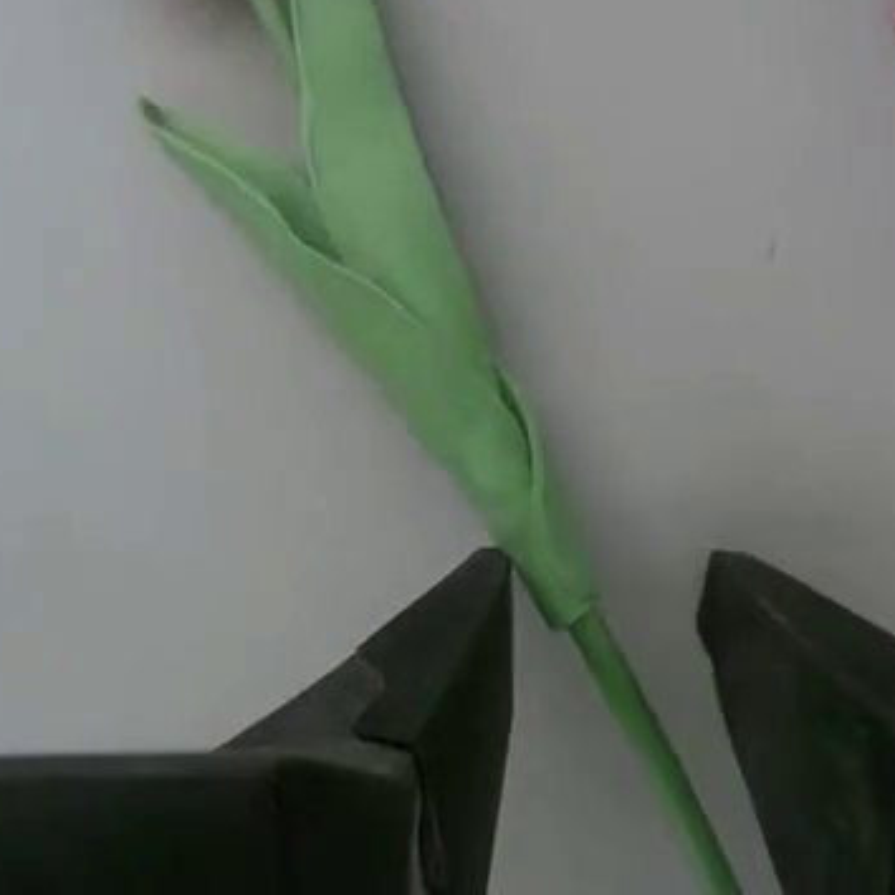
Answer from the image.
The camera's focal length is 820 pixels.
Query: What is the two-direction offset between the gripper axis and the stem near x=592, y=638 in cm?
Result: Left: 0.3 centimeters, down: 0.4 centimeters.
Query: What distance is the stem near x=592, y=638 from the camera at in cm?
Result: 10.5 centimeters.
